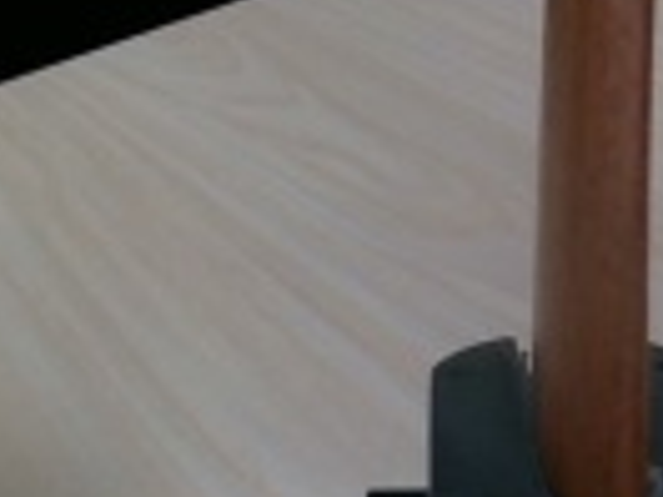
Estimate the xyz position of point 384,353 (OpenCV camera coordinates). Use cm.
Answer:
(1.4, 2.7, 27.5)

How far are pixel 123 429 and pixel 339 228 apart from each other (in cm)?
9.6

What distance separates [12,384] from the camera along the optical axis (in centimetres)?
29.5

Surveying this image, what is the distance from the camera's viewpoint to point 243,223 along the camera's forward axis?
0.35 m

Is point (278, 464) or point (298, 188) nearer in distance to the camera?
point (278, 464)

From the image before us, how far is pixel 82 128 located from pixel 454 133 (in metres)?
0.14

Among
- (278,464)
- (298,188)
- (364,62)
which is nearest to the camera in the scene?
(278,464)

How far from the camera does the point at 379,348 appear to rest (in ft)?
0.91

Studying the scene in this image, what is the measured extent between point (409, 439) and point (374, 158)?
0.465 feet

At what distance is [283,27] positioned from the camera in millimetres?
481

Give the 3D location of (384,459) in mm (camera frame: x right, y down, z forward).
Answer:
(12, 47, 243)

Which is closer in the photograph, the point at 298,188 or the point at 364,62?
the point at 298,188

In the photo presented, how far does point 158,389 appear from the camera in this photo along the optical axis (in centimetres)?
28.1

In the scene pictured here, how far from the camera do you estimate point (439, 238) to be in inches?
12.54

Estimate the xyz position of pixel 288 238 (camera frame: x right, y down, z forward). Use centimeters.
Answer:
(-1.2, -0.2, 33.3)

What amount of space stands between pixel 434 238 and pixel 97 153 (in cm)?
14.5

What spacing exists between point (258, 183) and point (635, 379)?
29.5 cm

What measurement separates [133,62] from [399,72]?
0.12m

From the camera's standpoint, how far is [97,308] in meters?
0.32

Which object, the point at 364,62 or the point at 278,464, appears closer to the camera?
the point at 278,464

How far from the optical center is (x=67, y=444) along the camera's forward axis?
26.9 centimetres

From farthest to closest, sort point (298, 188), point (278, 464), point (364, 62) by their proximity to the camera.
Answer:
1. point (364, 62)
2. point (298, 188)
3. point (278, 464)

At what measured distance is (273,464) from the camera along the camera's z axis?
249 mm
